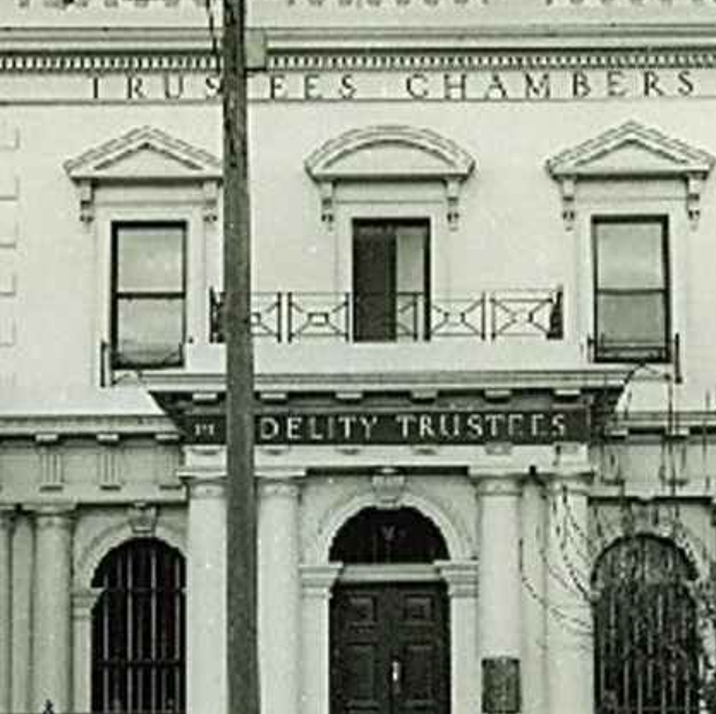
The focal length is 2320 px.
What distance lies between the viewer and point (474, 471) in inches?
933

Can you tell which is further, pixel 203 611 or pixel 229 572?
pixel 203 611

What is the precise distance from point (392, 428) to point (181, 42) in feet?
17.4

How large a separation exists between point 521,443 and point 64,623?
17.9 ft

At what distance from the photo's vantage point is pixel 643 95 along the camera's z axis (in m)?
25.9

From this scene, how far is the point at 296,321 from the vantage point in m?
25.6

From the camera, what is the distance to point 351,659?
2449 cm

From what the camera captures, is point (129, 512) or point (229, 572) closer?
point (229, 572)

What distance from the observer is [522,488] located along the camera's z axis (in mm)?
23810

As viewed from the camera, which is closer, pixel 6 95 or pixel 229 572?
pixel 229 572

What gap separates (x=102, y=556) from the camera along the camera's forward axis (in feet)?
83.5

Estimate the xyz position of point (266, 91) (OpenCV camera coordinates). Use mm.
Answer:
(-1024, -2986, 26129)

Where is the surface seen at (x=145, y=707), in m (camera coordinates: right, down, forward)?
(-2.29, 3.77, 25.04)

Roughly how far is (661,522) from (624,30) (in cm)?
546

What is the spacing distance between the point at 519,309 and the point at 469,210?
1.27m

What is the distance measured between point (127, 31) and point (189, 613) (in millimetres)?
6753

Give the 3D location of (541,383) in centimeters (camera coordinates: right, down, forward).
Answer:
(186, 27, 2341)

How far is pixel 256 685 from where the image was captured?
54.9 ft

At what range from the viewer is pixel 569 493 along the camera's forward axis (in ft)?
77.8

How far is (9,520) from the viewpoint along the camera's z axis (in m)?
25.4

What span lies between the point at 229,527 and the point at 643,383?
31.0ft
